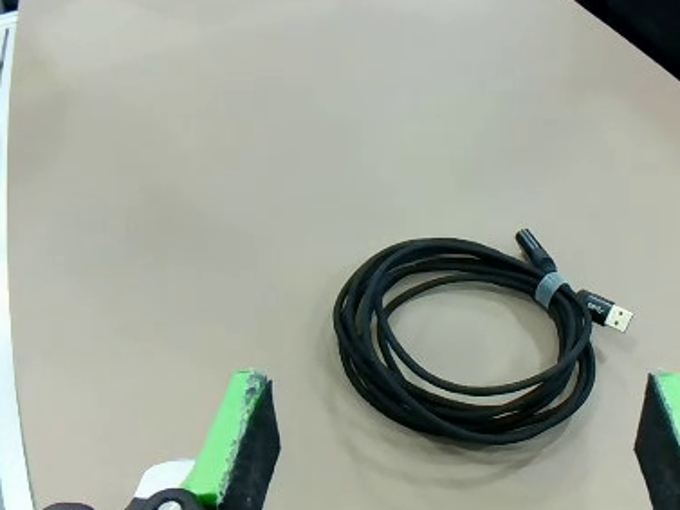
> What distance separates the table at (211, 154) from the camera?
[A] 1.7 inches
[B] 8.1 inches
[C] 17.6 inches
[D] 3.7 inches
C
> I'm trying to figure out if the surface at (350, 312) or the surface at (354, 130) is closer to the camera. Which?
[A] the surface at (354, 130)
[B] the surface at (350, 312)
B
> Determine the distance from the surface at (350, 312) to the table at (211, 154).
[A] 7.0 inches
[B] 0.9 inches
[C] 3.5 inches
[D] 1.7 inches
A
> So how far away from us is the little metal plug at (614, 316) in this picture?
[A] 6.5 inches
[B] 26.0 inches
[C] 13.0 inches
[D] 51.7 inches
C
> I need to know: is the surface at (257, 453) over 9 inches from the camera?
[A] Yes
[B] No
B
> From this vantage point, how far off is the surface at (502, 35)?
[A] 81.2 inches
[B] 53.6 inches
[C] 35.4 inches
[D] 23.3 inches
D
> What's the depth of the surface at (280, 166) in this frame?
[A] 17.2 inches
[B] 10.1 inches
A
> Can you tell me whether the surface at (558, 509) or the surface at (20, 373) is closer to the camera?
[A] the surface at (20, 373)
[B] the surface at (558, 509)
B
